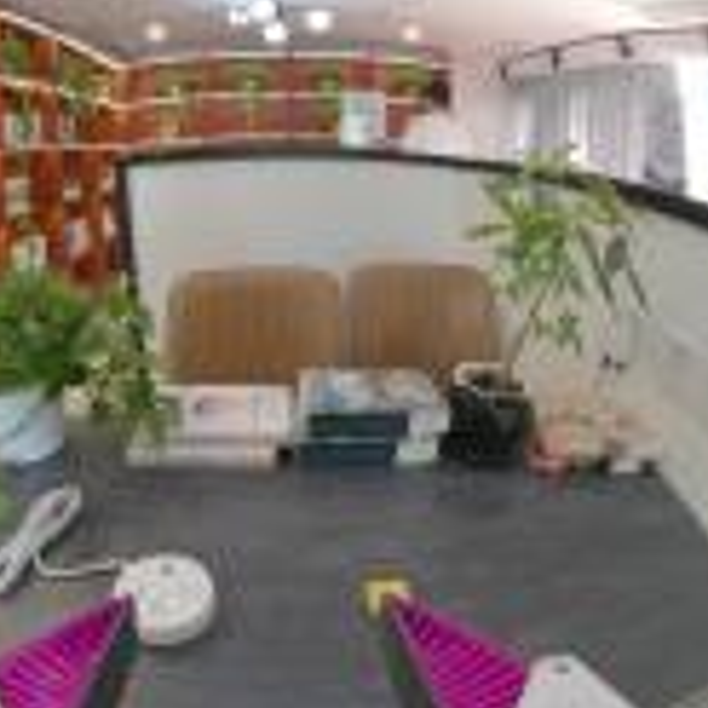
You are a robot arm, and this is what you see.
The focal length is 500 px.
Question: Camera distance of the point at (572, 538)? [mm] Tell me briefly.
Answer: The range from the camera to the point at (572, 538) is 577 millimetres.

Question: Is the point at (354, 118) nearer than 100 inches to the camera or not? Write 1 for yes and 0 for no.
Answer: 1

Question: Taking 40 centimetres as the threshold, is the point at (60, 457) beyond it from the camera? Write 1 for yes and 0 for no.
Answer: 1

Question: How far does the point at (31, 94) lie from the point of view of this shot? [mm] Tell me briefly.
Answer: In camera coordinates, the point at (31, 94) has a depth of 2473 millimetres.

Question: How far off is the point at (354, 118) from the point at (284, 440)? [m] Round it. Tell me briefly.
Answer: Taking depth into account, the point at (284, 440) and the point at (354, 118) are 1.35 metres apart.

